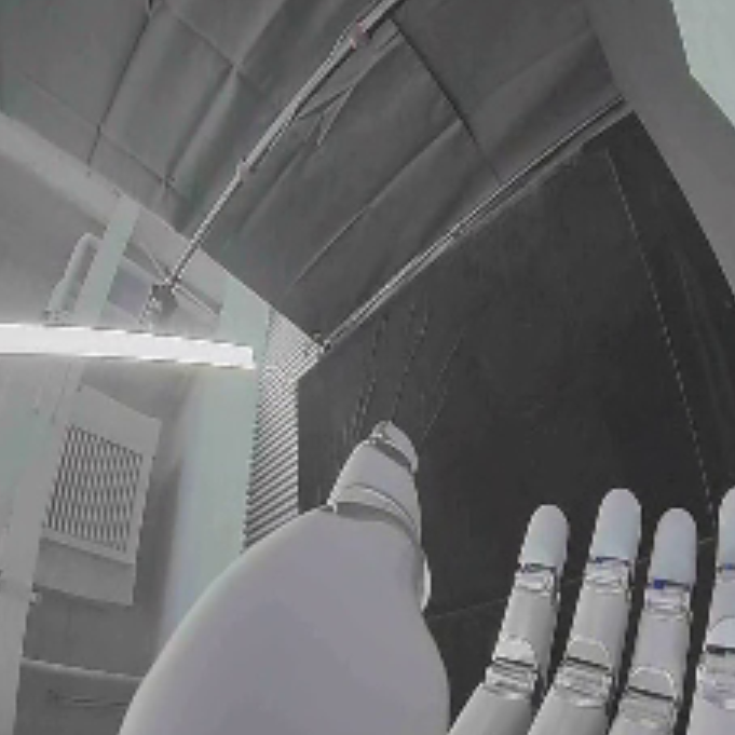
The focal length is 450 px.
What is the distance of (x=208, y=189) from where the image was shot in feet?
4.09

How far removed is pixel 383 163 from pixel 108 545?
5.167ft

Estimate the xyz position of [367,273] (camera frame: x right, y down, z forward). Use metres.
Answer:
(-0.002, -0.233, 1.390)

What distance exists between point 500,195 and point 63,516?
183.6 cm

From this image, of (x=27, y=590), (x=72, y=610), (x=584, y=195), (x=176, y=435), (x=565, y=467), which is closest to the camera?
(x=565, y=467)

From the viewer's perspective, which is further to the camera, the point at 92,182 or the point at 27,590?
the point at 92,182

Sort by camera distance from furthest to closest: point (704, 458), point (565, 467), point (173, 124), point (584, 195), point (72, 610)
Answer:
1. point (72, 610)
2. point (173, 124)
3. point (584, 195)
4. point (565, 467)
5. point (704, 458)

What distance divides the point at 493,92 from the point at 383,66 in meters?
0.26

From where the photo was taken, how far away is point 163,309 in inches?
40.95

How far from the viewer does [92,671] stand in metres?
1.46

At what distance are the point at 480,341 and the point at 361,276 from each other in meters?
0.55

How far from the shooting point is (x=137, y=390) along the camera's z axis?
2053mm

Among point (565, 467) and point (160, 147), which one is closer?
point (565, 467)

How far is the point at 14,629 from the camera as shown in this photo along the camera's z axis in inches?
47.69

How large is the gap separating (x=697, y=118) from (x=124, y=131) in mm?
1268

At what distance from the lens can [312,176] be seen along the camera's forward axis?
123.0cm

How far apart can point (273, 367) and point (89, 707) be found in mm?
1364

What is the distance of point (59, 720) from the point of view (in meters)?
1.31

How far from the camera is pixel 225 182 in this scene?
123.7 centimetres

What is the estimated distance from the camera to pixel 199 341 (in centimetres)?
158.6

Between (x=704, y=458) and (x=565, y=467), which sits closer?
(x=704, y=458)

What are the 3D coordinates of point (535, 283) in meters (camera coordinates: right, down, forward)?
(0.346, -0.154, 0.905)

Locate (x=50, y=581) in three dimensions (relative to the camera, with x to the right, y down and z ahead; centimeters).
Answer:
(-130.5, 59.0, 145.6)
